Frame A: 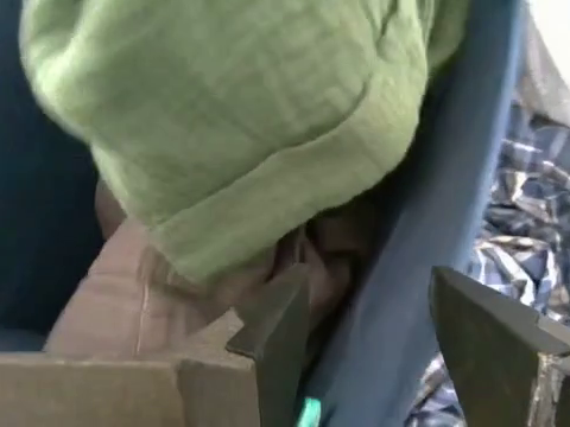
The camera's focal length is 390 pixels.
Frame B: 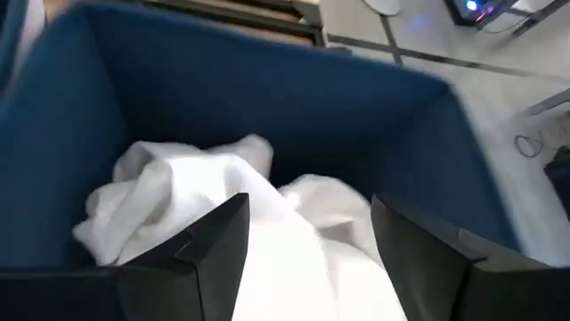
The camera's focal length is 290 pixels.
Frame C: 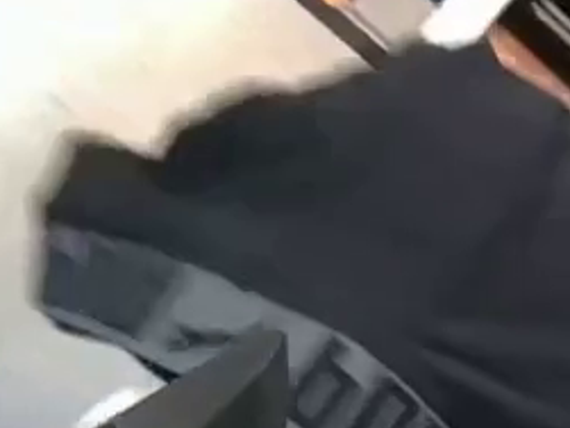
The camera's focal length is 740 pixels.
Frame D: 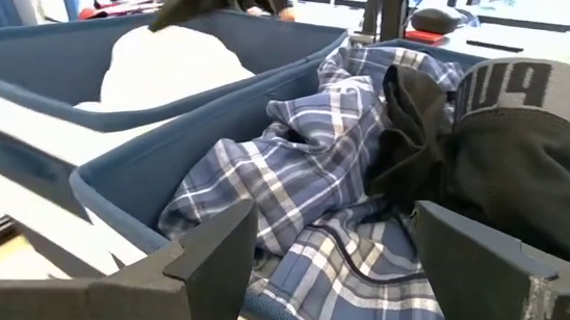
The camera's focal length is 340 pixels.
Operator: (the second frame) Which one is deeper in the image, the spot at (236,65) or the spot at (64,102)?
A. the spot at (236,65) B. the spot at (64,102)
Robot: A.
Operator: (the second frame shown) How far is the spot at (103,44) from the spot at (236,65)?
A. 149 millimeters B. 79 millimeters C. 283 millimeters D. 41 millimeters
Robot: B.
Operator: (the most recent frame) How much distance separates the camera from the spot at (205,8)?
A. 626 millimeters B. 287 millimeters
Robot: B.
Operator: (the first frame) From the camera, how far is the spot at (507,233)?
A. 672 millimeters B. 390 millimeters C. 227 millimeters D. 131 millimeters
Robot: C.
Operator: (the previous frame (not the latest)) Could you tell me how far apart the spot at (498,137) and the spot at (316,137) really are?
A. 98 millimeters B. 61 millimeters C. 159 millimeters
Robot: B.
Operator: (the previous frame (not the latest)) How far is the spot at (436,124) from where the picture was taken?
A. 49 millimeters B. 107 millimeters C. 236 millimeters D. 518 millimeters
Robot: C.
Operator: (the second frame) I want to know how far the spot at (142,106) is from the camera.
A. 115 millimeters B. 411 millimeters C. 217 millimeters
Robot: C.
